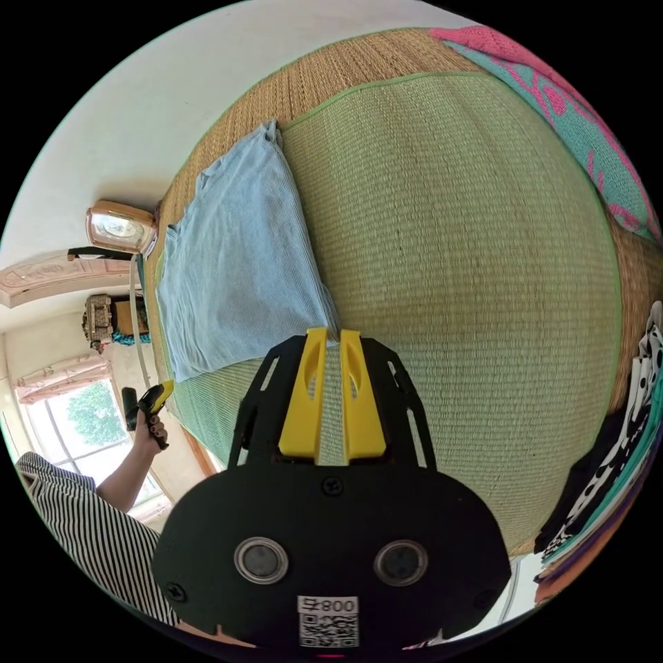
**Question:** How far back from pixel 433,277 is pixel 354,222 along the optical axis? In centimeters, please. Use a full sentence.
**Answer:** Taking pixel 433,277 as the reference, pixel 354,222 is farther away by 2.6 cm.

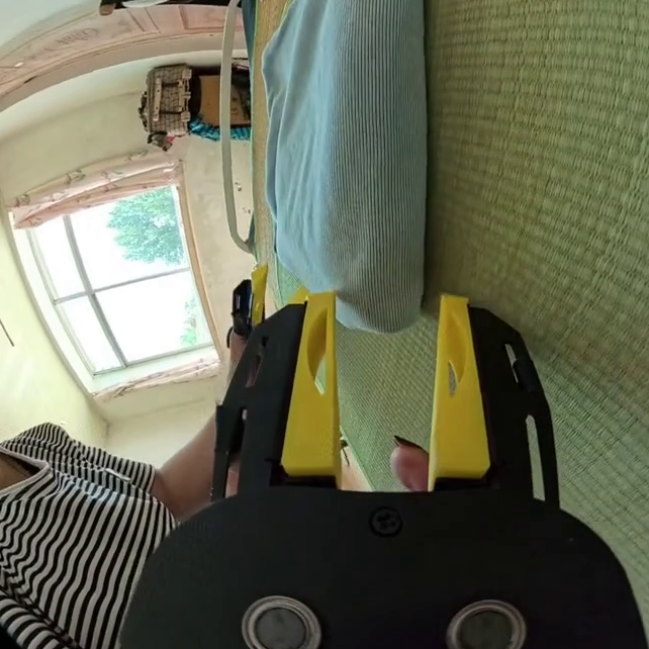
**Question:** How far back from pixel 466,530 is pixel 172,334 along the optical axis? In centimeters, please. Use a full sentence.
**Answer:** Taking pixel 466,530 as the reference, pixel 172,334 is farther away by 351.0 cm.

